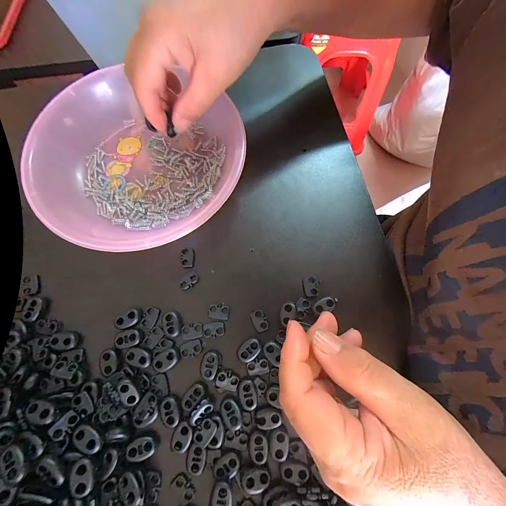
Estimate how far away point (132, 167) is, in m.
0.217
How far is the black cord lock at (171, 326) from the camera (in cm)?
20.9
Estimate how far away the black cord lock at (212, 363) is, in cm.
19.8
